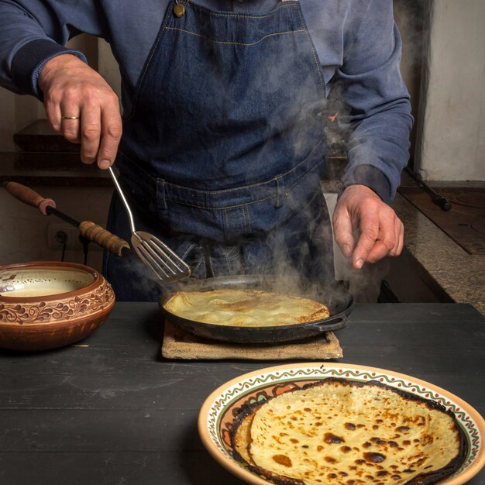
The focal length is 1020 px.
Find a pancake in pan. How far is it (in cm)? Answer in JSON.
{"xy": [244, 307], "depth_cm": 147.9}
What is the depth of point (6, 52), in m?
1.590
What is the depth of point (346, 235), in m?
1.591
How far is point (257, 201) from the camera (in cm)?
178.1
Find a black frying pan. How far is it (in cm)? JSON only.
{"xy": [271, 332], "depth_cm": 133.4}
